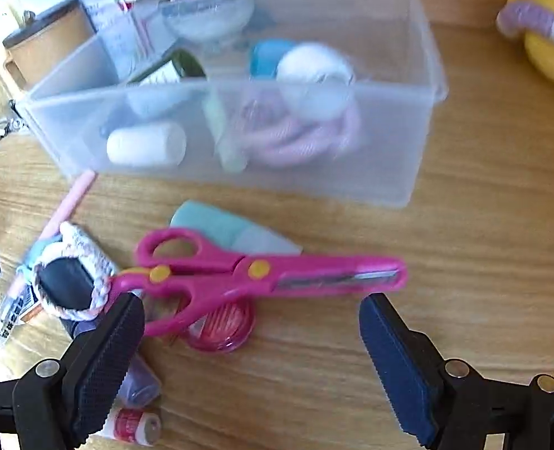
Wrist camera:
Give the 3D distance separating the pink round tin located at (223, 327) and the teal tube located at (234, 232). No need to be exact. Answer in a sentence.
It comes to 0.05m.
Determine whether the teal tube located at (234, 232) is positioned farther from the camera than the pink round tin located at (223, 327). Reply YES or NO.
YES
need distance the spot at (530, 158) to the spot at (224, 29)
No need to be exact. Tell me briefly.
Approximately 0.27m.
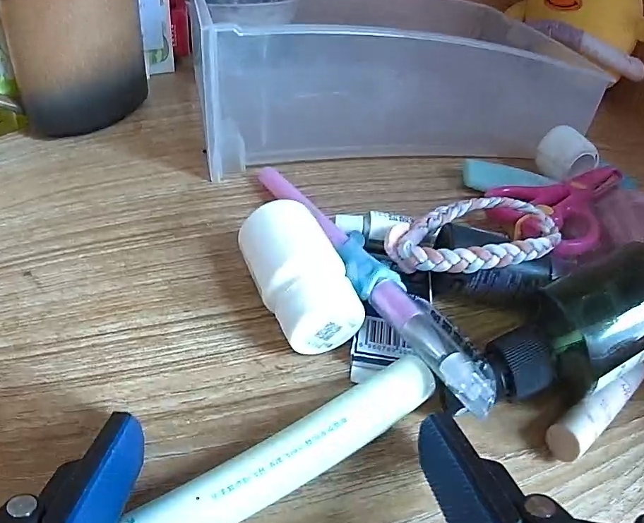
Give the 3D distance separating the spot at (348, 15) and the bin located at (389, 82). No need to be exact. Answer in a sentence.
It comes to 0.16m.
Determine whether the tube located at (276, 471) is positioned farther from the camera than the bin located at (389, 82). Reply YES or NO.
NO
need distance the tube located at (276, 471) to the spot at (368, 351)
No need to be exact. Tell me briefly.
Approximately 0.05m.
